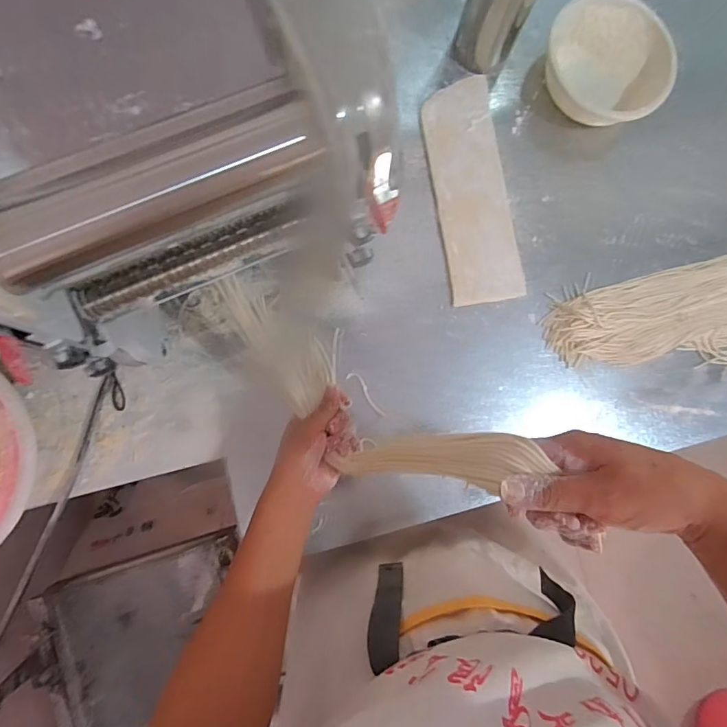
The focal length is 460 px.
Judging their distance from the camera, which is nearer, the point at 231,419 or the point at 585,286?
the point at 231,419

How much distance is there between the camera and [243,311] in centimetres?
63.3

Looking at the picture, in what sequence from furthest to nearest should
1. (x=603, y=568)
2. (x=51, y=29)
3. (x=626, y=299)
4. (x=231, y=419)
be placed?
(x=603, y=568) > (x=626, y=299) > (x=231, y=419) > (x=51, y=29)

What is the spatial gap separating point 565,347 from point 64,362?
2.035 ft

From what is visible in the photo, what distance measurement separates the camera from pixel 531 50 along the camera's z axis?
738 mm

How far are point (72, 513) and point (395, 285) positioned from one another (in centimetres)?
90.9

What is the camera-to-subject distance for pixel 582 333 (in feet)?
2.213

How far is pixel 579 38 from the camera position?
716 millimetres

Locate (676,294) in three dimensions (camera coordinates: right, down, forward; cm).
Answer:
(47.8, -10.4, 69.5)

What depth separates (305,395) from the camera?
0.580 meters

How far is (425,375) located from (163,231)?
0.404 metres

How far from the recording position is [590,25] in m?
0.706

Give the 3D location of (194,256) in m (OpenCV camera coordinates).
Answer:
(-0.162, -0.102, 0.447)

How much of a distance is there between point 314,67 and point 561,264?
1.731ft

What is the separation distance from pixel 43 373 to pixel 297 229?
41.7 centimetres

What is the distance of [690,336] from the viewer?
0.700 meters

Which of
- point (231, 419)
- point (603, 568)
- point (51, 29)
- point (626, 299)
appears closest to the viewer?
point (51, 29)

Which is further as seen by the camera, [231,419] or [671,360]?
[671,360]

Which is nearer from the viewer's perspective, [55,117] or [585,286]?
[55,117]

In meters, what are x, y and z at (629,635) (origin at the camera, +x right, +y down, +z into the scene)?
(0.978, 1.001, 1.639)

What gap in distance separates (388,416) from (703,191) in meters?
0.631

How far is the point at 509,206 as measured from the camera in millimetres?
696

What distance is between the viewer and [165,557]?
0.878 meters
